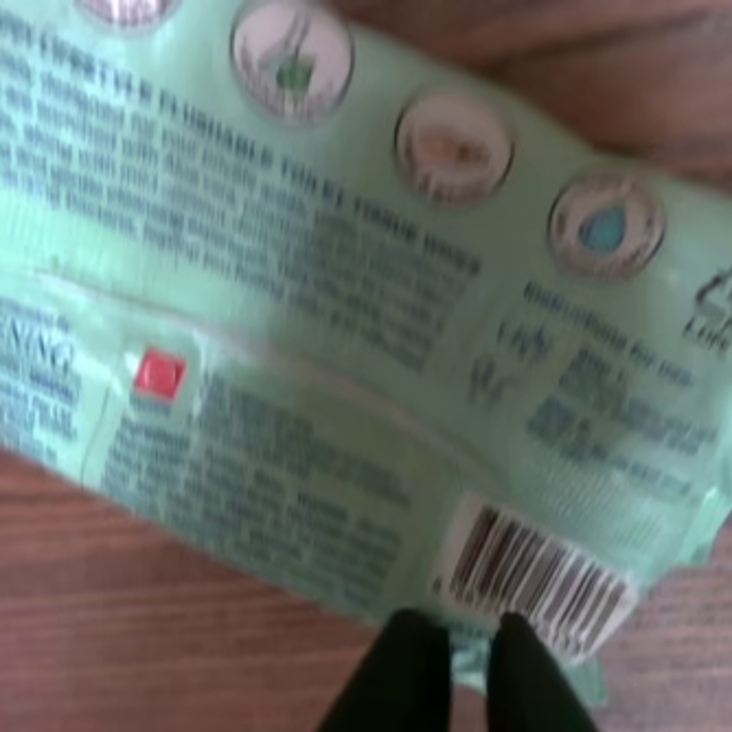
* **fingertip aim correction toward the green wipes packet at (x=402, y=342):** left by 0.6 cm; up by 3.8 cm
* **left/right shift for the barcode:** right by 0.9 cm
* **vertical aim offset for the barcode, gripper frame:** up by 0.6 cm
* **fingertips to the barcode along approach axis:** 0.9 cm
